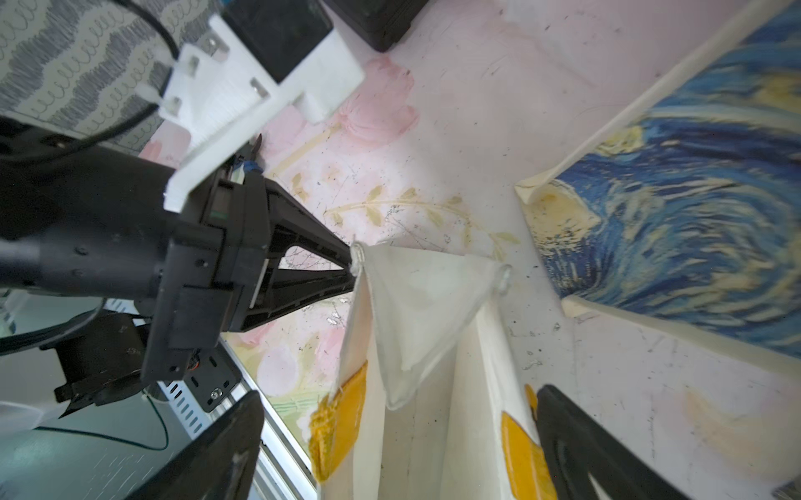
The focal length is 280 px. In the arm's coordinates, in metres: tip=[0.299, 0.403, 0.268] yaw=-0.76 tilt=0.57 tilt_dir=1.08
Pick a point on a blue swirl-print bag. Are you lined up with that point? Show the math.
Blue swirl-print bag: at (676, 216)
Where the gripper would land: (433, 307)
Offset right in the picture ≈ 0.167 m
Offset up in the picture ≈ 0.078 m
Picture right, in the arm's axes = (cos(yaw), sin(yaw)) = (cos(-0.76), sin(-0.76)) = (0.725, -0.689)
Picture up, in the arm's axes = (-sin(yaw), cos(yaw)) = (0.689, 0.725)
Move = offset right * picture right + offset up * picture up = 0.167 * (0.725, -0.689) + 0.078 * (0.689, 0.725) = (0.175, -0.059) m
Target = tip + move = (0.299, 0.403) + (0.175, -0.059) = (0.474, 0.344) m
Distance to move = sqrt(0.175^2 + (-0.059)^2) = 0.185 m
Lined up (within 0.02 m)? 0.185 >= 0.02, so no
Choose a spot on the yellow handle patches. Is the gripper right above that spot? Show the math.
Yellow handle patches: at (342, 416)
Where the gripper would land: (433, 307)
Offset right in the picture ≈ -0.027 m
Offset up in the picture ≈ -0.016 m
Picture right, in the arm's axes = (cos(yaw), sin(yaw)) = (cos(-0.76), sin(-0.76)) = (0.725, -0.689)
Picture up, in the arm's axes = (-sin(yaw), cos(yaw)) = (0.689, 0.725)
Move = offset right * picture right + offset up * picture up = -0.027 * (0.725, -0.689) + (-0.016) * (0.689, 0.725) = (-0.031, 0.007) m
Target = tip + move = (0.299, 0.403) + (-0.031, 0.007) = (0.268, 0.410) m
Distance to move = sqrt((-0.031)^2 + 0.007^2) = 0.032 m
Lined up (within 0.02 m)? 0.032 >= 0.02, so no
